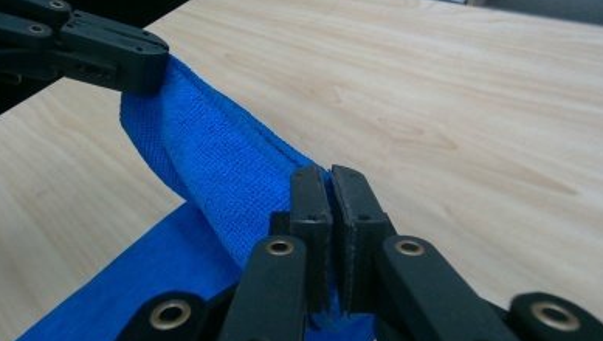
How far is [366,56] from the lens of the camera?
1.054 ft

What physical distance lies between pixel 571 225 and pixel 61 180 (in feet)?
1.210

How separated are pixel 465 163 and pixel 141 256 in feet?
0.717

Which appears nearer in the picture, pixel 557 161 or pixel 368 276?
pixel 368 276

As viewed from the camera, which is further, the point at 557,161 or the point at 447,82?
the point at 447,82

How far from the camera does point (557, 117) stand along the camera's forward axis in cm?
24.0

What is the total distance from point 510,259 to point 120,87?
217mm

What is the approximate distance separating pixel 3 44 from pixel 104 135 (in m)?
0.201

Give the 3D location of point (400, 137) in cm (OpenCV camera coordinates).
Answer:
(7.3, -2.5, 25.1)

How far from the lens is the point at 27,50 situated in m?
0.126

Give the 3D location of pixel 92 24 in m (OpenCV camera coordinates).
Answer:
(-0.091, -0.064, 0.144)

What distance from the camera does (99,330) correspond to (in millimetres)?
182

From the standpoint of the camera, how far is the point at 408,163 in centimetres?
23.5

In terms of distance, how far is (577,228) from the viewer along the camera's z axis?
7.43 inches

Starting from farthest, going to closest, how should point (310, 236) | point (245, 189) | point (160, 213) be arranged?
point (160, 213) > point (245, 189) > point (310, 236)

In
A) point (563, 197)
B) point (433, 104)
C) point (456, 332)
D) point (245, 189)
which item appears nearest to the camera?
point (456, 332)

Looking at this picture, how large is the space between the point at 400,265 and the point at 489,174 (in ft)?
0.623

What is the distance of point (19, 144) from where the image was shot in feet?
1.063

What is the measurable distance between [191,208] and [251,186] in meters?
0.130

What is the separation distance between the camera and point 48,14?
5.63 inches

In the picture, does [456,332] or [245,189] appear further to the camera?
[245,189]

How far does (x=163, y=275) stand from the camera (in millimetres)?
194

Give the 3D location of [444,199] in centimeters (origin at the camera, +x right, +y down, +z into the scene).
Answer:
(9.0, 1.8, 21.3)
